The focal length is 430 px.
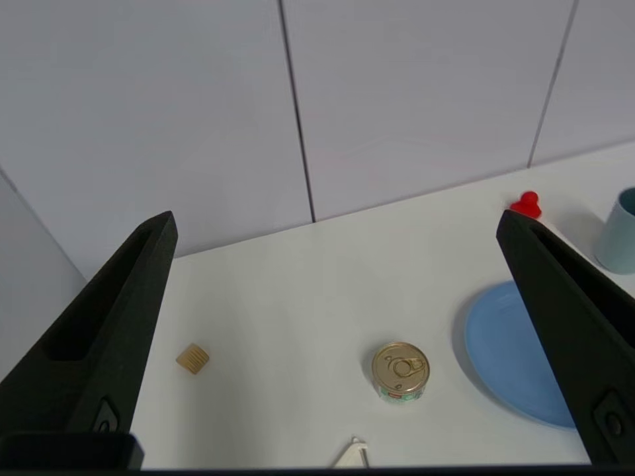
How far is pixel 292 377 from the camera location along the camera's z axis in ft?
1.749

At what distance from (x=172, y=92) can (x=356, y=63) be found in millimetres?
239

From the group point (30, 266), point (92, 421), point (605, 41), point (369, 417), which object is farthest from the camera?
point (605, 41)

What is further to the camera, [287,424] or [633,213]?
[633,213]

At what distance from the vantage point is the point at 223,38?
1.663ft

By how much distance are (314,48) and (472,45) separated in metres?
0.223

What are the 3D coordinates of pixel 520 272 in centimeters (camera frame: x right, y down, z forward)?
(5.2, 0.9, 11.0)

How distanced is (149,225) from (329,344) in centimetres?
47.7

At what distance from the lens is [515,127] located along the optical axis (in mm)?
703

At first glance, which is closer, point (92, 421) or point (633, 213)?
point (92, 421)

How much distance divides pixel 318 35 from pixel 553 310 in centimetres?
51.3

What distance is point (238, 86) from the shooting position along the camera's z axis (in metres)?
0.550

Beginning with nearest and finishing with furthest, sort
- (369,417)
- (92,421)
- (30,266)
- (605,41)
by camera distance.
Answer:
(92,421) → (369,417) → (30,266) → (605,41)

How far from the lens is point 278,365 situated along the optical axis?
0.548 metres

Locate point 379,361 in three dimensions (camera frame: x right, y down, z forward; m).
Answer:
(0.072, 0.145, 0.498)

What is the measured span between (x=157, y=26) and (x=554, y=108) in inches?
23.80

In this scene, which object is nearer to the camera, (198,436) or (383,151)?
(198,436)

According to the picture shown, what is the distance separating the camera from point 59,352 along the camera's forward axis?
75 millimetres

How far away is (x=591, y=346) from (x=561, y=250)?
0.025 m

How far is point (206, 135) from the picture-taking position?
58.4 cm

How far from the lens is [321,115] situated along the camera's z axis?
0.603m

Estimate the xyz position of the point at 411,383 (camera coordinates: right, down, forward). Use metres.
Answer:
(0.105, 0.162, 0.475)

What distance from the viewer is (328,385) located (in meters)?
0.521
